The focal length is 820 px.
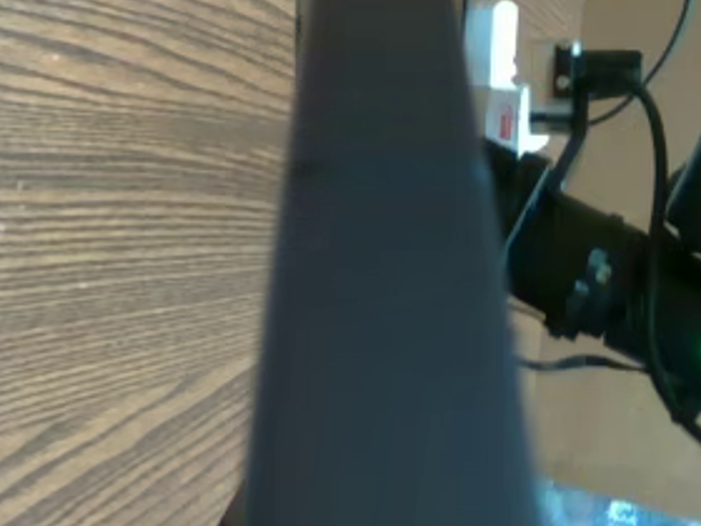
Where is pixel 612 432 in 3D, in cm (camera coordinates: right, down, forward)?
(30.3, 19.6, 97.5)

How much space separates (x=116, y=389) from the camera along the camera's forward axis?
297mm

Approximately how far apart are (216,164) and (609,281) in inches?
7.06

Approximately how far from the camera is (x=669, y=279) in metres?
0.361

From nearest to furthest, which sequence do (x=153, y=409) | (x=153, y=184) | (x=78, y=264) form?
(x=78, y=264)
(x=153, y=184)
(x=153, y=409)

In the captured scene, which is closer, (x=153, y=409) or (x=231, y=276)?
(x=153, y=409)

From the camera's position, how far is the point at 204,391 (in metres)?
0.350

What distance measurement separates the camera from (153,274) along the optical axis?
1.002 feet

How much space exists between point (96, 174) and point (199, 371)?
10.8cm

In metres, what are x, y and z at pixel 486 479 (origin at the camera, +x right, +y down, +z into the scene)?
(0.008, 0.013, 0.049)

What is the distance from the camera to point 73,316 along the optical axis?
0.270 metres

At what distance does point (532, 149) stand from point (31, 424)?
0.415 meters

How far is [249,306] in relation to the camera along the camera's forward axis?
372 mm

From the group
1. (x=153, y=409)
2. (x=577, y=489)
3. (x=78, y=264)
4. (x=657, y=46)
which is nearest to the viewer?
(x=78, y=264)

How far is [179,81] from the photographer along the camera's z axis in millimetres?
299

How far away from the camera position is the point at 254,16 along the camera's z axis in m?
0.336

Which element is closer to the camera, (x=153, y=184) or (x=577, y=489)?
(x=153, y=184)

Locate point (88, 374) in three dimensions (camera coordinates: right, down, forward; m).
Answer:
(-0.092, 0.039, 0.282)

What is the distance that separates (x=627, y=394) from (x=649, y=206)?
21.8 cm

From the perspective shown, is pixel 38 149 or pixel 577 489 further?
pixel 577 489

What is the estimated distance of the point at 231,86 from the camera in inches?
12.97

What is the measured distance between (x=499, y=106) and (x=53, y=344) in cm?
38.8

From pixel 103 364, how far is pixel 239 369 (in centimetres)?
9.3
